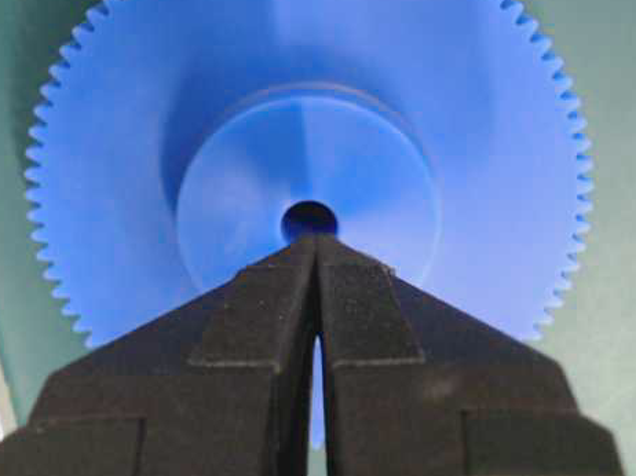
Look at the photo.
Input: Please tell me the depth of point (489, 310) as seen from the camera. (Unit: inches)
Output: approximately 8.0 inches
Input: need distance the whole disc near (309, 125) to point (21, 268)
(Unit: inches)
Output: approximately 3.3 inches
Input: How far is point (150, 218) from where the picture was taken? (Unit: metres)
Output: approximately 0.195 metres
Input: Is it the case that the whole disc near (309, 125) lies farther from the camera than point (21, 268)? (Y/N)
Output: N
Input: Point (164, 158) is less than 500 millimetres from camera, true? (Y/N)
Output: Y
